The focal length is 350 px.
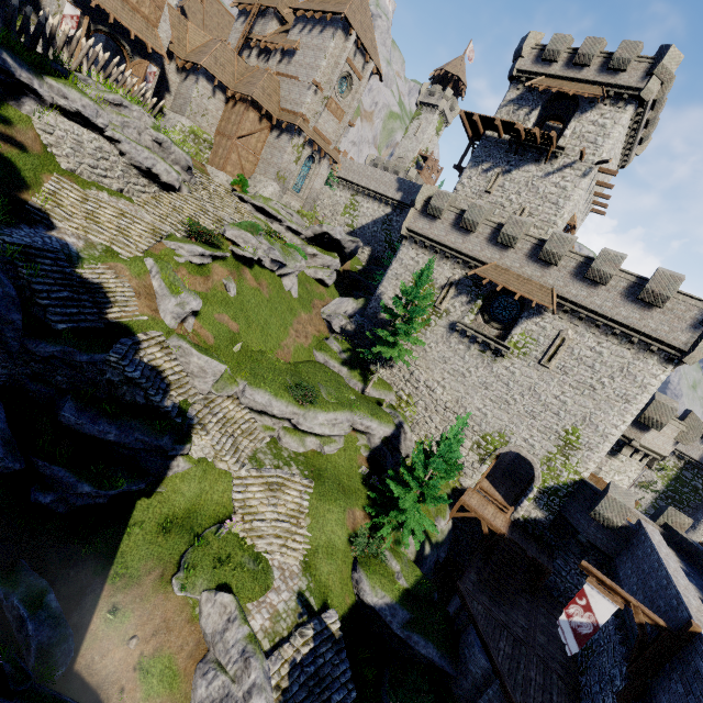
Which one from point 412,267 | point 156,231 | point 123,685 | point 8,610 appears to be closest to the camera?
point 8,610

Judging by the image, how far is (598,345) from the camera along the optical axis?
22.0 m

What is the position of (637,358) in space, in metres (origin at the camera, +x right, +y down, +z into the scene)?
(17.06, 0.43, 20.95)

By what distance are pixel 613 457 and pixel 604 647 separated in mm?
12679

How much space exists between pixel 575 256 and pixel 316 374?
1855cm

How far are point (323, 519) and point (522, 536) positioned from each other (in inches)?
528

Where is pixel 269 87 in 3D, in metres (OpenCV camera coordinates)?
(-7.30, -23.58, 31.38)

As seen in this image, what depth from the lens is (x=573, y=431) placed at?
73.5 feet

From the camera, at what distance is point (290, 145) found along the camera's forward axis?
31688 millimetres

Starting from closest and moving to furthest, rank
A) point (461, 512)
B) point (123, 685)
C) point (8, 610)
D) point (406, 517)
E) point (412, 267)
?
point (8, 610)
point (123, 685)
point (406, 517)
point (461, 512)
point (412, 267)

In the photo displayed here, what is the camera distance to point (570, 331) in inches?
894

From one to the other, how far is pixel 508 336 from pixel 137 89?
1162 inches

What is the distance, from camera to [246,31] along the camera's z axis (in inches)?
1390

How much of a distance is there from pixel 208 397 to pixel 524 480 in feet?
88.9

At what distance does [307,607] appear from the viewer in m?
14.8

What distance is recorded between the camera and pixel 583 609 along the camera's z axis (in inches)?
511

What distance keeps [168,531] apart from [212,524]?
5.69 ft

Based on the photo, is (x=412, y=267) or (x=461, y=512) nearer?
(x=461, y=512)

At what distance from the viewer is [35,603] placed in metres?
10.5

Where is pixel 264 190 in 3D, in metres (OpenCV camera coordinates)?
(-7.97, -14.68, 32.06)

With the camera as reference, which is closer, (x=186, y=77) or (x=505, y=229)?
(x=505, y=229)

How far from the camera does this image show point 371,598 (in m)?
16.7

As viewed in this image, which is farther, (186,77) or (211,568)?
(186,77)
